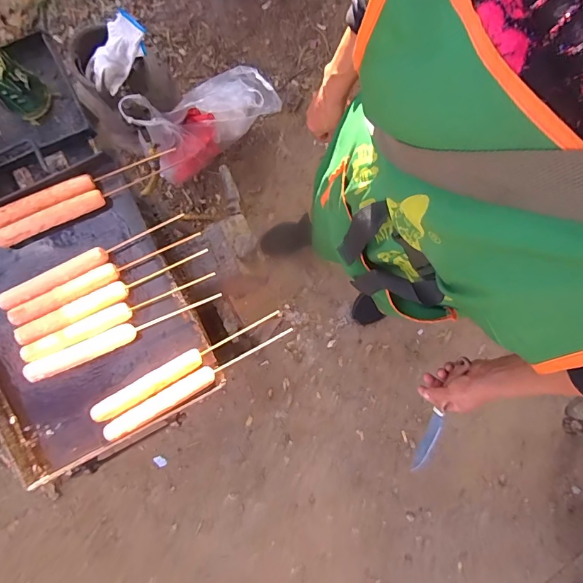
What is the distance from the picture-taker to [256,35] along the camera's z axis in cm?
131.5

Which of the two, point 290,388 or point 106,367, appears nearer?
point 106,367

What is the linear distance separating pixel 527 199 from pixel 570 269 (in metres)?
0.04

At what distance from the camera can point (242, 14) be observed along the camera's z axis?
4.267ft

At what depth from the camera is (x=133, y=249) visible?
64.1 cm

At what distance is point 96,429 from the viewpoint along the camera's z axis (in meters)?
0.61

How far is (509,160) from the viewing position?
21.3 cm

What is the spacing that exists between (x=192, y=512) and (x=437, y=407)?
985mm

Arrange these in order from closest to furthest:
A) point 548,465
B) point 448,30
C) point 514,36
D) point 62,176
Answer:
point 514,36 → point 448,30 → point 62,176 → point 548,465

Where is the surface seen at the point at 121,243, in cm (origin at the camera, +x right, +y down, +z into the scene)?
(-25.2, -7.4, 62.3)

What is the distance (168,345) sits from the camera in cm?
61.7

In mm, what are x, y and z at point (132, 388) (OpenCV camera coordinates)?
(-221, 133, 598)

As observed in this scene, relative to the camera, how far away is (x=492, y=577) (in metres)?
1.21

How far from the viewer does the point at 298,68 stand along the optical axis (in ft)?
4.28

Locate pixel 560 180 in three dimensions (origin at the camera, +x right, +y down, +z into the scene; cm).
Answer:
(13.6, -5.6, 19.5)

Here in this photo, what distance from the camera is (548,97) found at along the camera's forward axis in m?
0.18

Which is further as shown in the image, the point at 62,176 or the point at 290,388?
the point at 290,388

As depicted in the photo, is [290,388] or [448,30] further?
[290,388]

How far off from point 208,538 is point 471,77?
1436 mm

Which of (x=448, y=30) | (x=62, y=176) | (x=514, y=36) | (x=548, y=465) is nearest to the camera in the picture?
(x=514, y=36)

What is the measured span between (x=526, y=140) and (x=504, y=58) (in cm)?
4.1

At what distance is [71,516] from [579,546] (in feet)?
4.98

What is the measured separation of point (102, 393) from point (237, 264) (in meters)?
0.27
